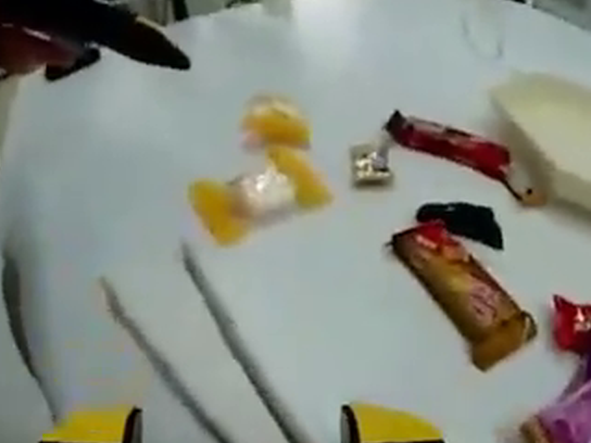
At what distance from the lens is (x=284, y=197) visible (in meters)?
0.233

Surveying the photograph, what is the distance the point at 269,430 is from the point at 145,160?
224 mm

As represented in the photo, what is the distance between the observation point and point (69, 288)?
0.193 metres

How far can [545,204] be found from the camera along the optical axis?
228 millimetres

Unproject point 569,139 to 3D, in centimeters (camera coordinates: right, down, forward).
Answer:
(24.4, -7.1, 27.9)

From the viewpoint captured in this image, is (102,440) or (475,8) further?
(475,8)

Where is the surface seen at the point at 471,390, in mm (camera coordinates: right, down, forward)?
(77, 70, 145)

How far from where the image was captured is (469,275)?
173 millimetres

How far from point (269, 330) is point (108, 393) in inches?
3.11

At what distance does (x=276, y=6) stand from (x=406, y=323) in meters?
0.625

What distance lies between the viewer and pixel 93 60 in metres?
0.525

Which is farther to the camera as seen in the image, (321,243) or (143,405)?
(321,243)

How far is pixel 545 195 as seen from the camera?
0.749 ft

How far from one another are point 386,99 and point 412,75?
0.075 m

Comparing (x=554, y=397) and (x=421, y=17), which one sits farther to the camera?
(x=421, y=17)

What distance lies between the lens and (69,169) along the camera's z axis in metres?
0.286

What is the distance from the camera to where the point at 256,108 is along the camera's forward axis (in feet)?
1.008

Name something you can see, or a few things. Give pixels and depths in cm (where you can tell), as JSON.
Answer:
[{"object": "brown-red bar", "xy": [467, 295], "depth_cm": 16.7}, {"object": "white table", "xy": [386, 379], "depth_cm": 15.2}, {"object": "black sweet", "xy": [456, 219], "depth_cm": 20.9}, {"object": "purple wrapper", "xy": [578, 417]}]
